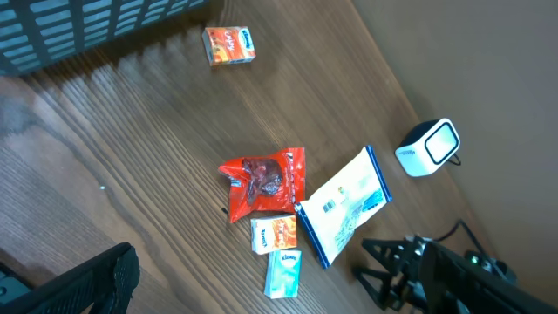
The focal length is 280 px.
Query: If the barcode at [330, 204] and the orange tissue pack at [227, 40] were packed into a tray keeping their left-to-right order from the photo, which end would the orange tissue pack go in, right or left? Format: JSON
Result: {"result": "left"}
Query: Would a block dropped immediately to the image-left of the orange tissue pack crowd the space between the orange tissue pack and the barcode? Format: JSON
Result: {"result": "no"}
